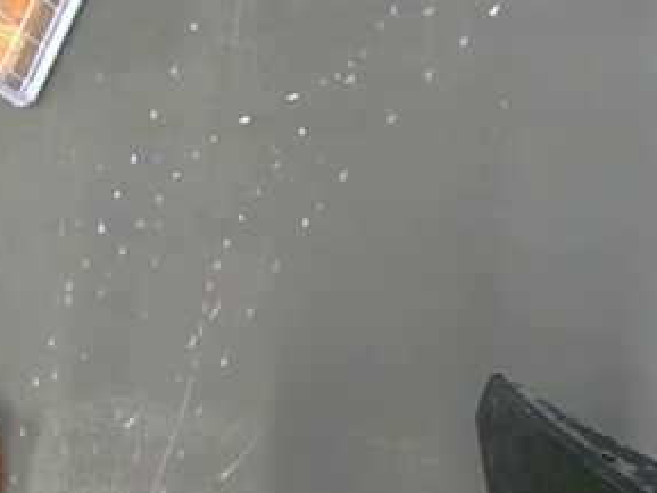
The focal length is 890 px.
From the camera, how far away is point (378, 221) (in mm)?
248

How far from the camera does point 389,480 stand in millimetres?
231

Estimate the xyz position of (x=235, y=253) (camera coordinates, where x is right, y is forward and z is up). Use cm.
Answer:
(-2.7, 25.8, -0.2)

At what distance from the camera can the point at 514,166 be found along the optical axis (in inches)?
9.51

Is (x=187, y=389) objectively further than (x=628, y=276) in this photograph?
Yes

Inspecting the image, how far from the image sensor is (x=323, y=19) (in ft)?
0.878

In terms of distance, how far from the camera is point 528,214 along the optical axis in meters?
0.238

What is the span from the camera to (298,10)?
10.65 inches

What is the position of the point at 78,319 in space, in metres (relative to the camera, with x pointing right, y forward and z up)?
(-0.077, 0.267, -0.022)

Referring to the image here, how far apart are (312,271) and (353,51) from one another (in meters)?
0.066

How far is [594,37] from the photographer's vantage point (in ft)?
0.801

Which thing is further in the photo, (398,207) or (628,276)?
(398,207)

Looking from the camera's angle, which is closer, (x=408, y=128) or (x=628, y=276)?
(x=628, y=276)

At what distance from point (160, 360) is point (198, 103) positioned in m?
0.079

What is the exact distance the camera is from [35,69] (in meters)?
0.287

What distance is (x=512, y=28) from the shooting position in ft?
0.824

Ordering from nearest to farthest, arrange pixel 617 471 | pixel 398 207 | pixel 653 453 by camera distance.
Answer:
1. pixel 617 471
2. pixel 653 453
3. pixel 398 207

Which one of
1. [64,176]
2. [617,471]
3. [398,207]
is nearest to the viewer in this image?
[617,471]

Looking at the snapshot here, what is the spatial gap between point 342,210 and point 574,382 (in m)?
0.076

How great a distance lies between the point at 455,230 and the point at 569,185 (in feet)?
0.101

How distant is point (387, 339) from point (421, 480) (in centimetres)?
3.8

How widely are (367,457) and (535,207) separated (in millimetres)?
78

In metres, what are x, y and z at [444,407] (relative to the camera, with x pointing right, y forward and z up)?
(0.029, 0.232, -0.042)
